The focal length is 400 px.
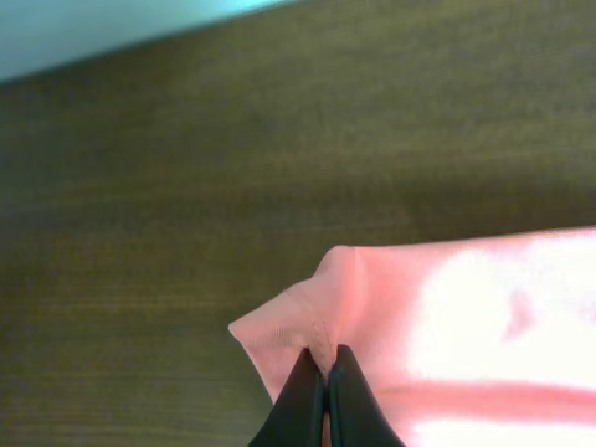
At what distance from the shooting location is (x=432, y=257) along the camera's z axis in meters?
0.147

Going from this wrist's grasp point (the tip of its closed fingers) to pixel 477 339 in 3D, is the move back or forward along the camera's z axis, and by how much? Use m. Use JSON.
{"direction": "forward", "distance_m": 0.043}

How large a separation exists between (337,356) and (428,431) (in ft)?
0.264

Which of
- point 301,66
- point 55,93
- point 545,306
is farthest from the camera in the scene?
point 55,93

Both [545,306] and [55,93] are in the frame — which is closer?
[545,306]

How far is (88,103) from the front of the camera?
0.786 feet

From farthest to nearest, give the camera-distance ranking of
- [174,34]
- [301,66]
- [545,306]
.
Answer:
1. [174,34]
2. [301,66]
3. [545,306]

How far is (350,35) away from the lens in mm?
187

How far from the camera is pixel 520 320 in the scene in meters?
0.134

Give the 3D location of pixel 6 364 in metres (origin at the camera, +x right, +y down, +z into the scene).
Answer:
(-0.158, 0.077, 0.231)

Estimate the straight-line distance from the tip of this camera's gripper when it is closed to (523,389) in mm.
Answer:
83

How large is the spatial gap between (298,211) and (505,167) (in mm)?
89

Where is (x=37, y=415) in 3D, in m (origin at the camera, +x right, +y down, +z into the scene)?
(-0.134, 0.099, 0.218)

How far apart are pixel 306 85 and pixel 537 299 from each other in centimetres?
13.5

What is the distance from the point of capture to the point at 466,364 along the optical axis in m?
0.138

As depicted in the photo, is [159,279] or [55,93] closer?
[159,279]

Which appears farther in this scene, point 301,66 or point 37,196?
point 37,196

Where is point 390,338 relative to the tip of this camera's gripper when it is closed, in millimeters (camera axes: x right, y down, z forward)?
(27, 8, 51)

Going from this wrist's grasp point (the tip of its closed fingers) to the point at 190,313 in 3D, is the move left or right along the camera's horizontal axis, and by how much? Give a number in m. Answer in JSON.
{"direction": "left", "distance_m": 0.058}

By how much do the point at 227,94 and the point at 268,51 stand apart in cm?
3.0

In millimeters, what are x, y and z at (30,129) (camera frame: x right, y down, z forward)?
(-159, -56, 253)

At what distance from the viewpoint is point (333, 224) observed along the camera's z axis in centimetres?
17.7

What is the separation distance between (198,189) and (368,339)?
0.367 feet

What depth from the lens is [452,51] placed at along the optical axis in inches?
6.65

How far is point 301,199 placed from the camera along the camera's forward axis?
7.25 inches

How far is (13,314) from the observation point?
0.236 meters

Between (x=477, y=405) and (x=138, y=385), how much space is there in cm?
15.4
